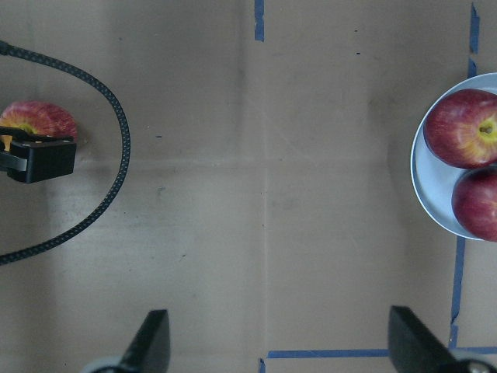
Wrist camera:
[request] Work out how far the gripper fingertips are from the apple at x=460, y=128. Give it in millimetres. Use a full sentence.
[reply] Measured at the fingertips, my distance to the apple at x=460, y=128 is 280 millimetres.
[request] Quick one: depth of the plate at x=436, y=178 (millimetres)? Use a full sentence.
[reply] Along the camera's viewing axis, the plate at x=436, y=178 is 404 millimetres out.
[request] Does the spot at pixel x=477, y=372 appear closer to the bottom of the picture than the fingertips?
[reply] Yes.
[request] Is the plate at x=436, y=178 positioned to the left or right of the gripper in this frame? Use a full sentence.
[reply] With the gripper as reference, the plate at x=436, y=178 sits to the right.
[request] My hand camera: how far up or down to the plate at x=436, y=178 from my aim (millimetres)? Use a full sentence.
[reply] Viewed through the wrist-mounted camera, the plate at x=436, y=178 is displaced vertically from the gripper's boresight by 45 millimetres up.
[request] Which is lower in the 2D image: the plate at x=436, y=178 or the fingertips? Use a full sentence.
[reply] The fingertips are lower in the 2D image.
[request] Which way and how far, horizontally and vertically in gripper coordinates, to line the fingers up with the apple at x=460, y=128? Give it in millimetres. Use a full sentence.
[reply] Aligning the claw with the apple at x=460, y=128 in gripper coordinates takes 185 millimetres right and 96 millimetres up.
